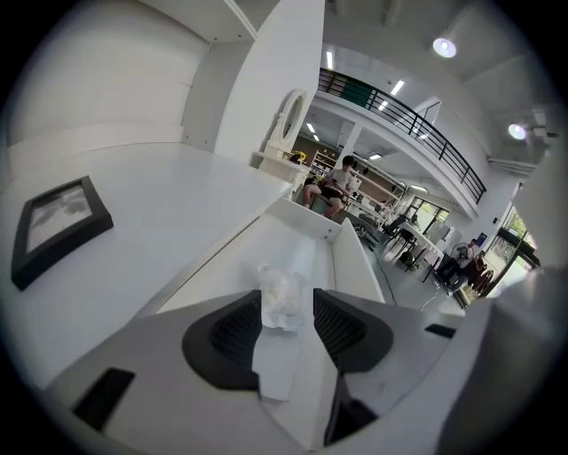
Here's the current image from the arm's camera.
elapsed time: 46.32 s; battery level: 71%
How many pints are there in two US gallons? 16 pints
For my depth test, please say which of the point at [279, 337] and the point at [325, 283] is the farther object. The farther one is the point at [325, 283].
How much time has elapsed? The elapsed time is 46.32 s.
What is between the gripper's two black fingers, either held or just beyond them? A crumpled, whitish, see-through item
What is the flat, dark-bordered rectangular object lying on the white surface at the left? It looks like a picture frame with a black border.
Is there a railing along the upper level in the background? Yes, a dark railing runs along the upper level.
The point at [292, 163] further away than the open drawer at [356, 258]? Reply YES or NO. YES.
